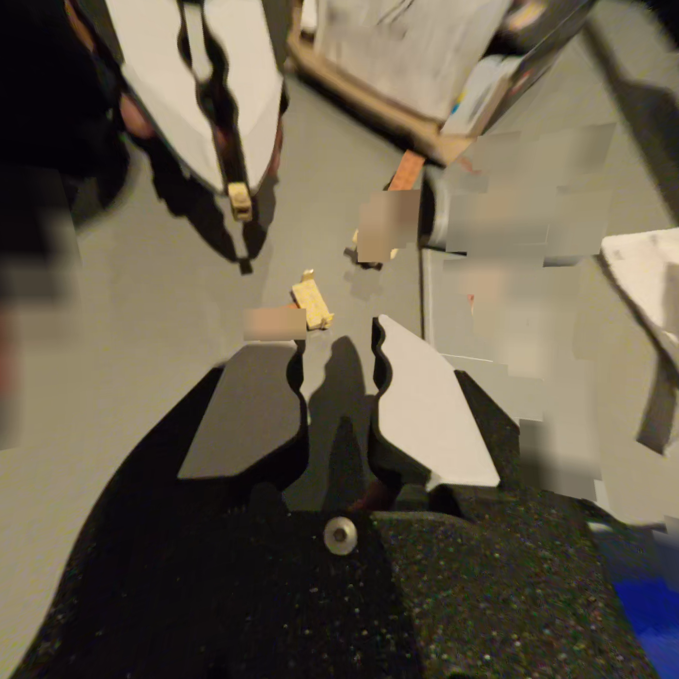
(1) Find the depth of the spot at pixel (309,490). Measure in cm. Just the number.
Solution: 16.4
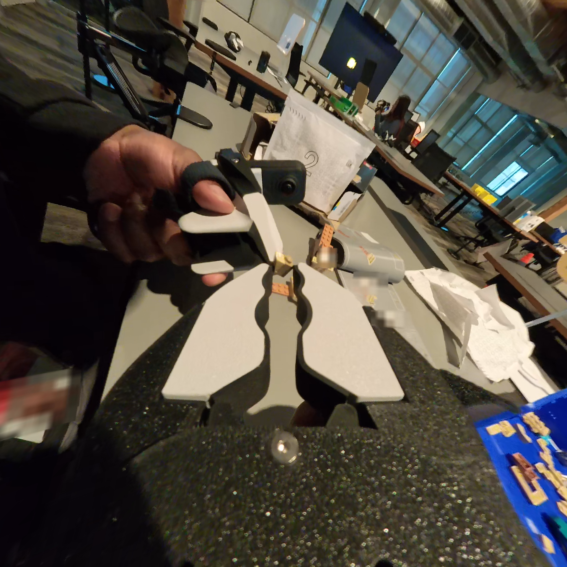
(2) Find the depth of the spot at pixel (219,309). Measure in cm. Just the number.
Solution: 9.3
